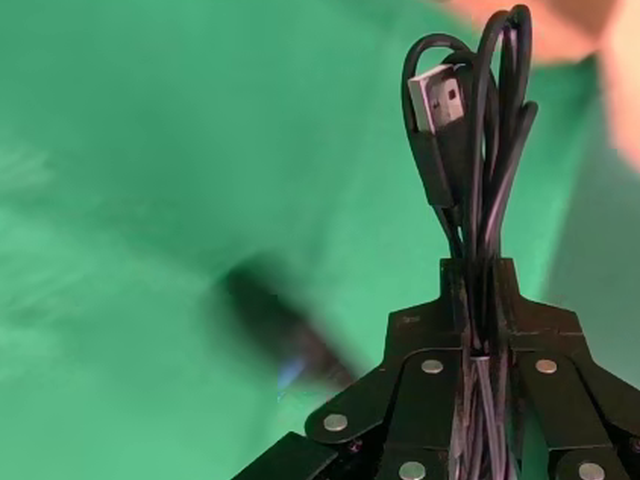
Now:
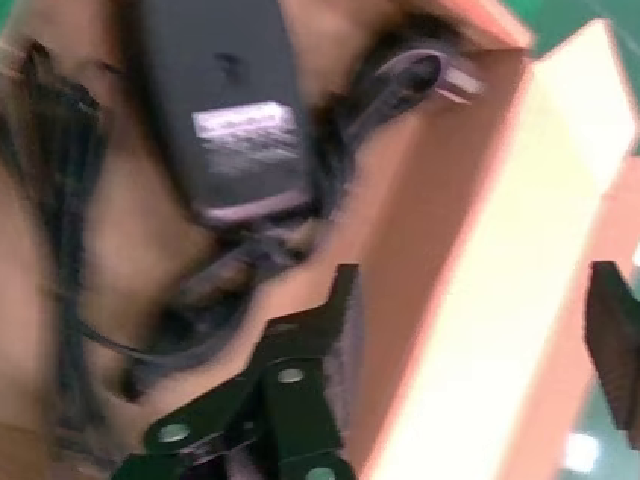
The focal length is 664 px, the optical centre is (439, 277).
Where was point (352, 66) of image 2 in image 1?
out of view
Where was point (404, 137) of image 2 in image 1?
out of view
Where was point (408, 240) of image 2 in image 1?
out of view
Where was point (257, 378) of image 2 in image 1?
on the gripper
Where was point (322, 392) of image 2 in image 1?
on the gripper
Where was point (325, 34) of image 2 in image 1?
out of view
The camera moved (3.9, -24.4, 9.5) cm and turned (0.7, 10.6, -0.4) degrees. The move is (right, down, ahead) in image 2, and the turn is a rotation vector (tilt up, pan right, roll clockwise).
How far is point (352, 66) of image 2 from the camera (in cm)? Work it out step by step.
Same point in image 1: out of view, so can't triangulate
Depth by eye ≈ 29.1 cm
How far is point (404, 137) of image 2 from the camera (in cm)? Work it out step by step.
Same point in image 1: out of view, so can't triangulate
Depth by eye ≈ 31.3 cm
